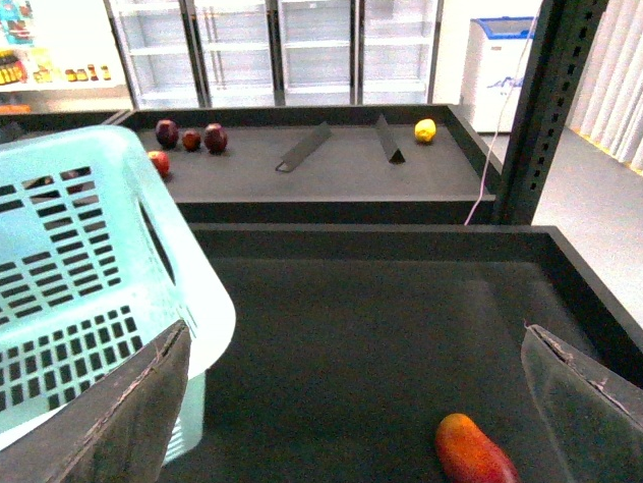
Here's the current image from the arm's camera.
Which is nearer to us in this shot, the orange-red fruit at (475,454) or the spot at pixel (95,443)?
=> The spot at pixel (95,443)
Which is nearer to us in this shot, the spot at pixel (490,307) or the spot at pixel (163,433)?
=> The spot at pixel (163,433)
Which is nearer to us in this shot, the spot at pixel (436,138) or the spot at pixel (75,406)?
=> The spot at pixel (75,406)
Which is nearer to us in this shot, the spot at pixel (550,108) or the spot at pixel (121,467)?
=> The spot at pixel (121,467)
